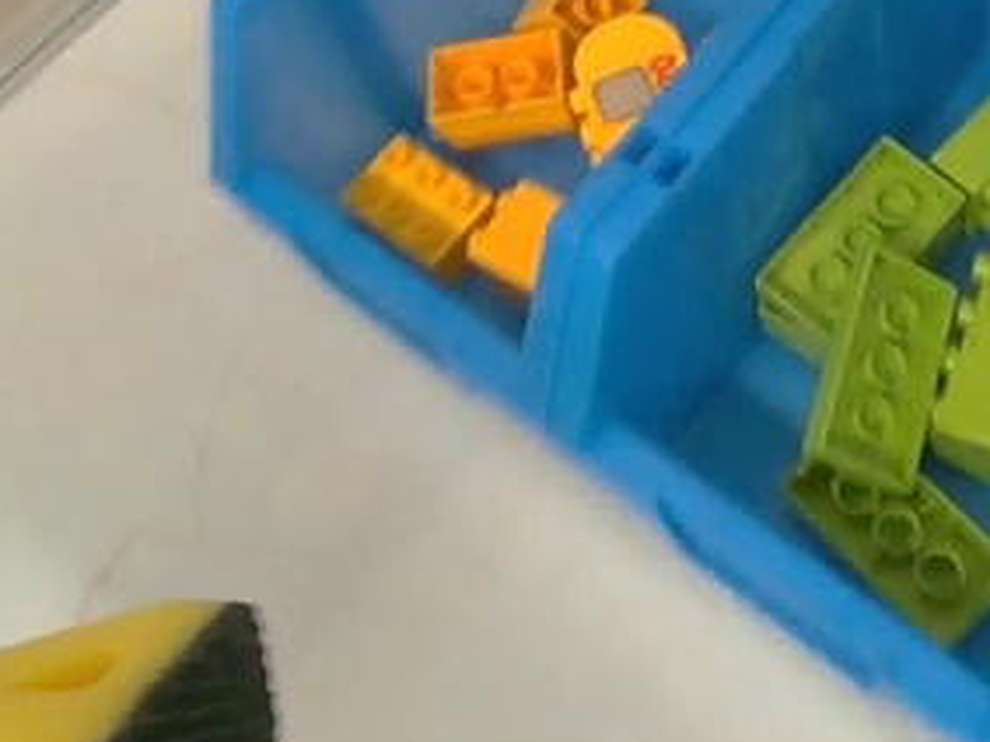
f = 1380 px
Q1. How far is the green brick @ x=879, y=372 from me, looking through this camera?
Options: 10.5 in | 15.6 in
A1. 15.6 in

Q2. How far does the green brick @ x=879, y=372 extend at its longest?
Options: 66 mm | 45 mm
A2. 66 mm

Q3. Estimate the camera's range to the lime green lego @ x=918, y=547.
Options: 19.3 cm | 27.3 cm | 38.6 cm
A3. 38.6 cm

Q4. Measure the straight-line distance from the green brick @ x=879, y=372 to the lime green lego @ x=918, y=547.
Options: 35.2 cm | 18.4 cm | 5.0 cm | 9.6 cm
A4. 5.0 cm

